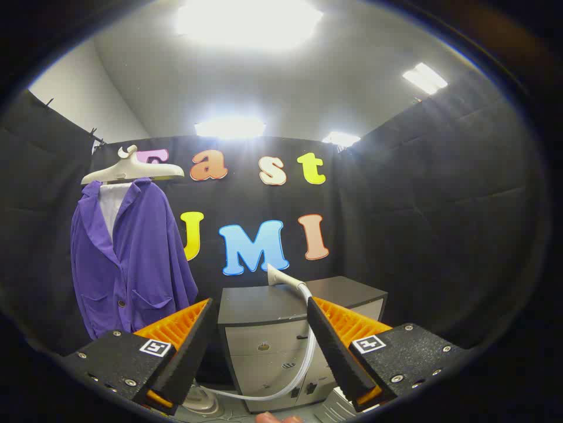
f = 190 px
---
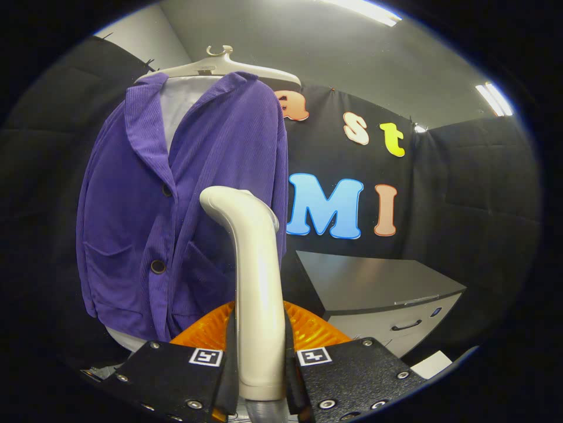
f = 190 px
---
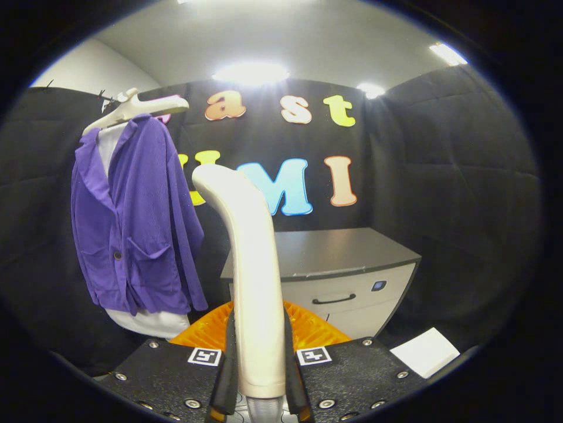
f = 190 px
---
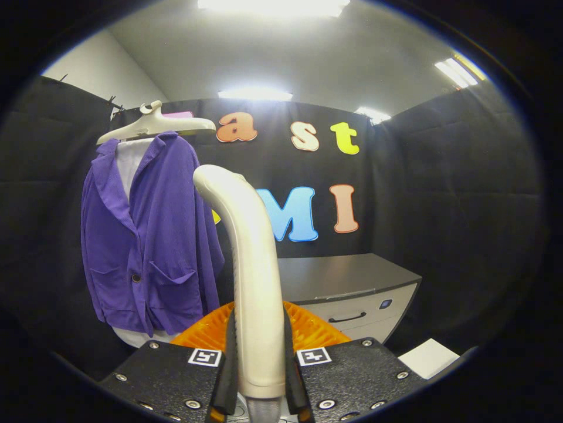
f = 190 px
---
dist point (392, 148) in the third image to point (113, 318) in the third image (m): 1.51
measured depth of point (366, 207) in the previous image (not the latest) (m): 1.03
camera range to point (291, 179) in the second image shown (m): 0.84
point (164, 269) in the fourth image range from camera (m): 0.35
